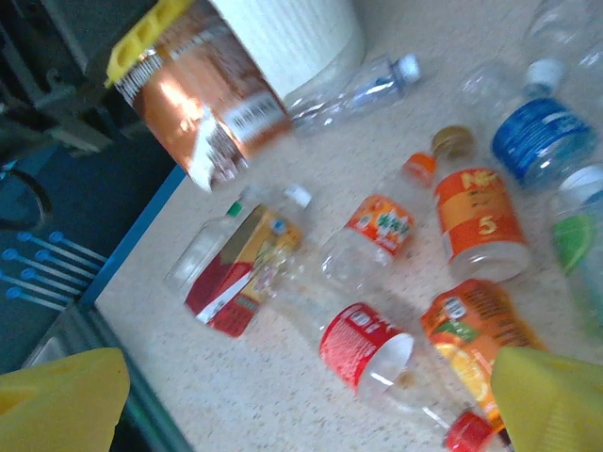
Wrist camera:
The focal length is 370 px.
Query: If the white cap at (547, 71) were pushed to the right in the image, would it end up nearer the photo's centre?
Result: no
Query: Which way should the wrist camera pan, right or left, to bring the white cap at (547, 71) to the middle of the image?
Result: right
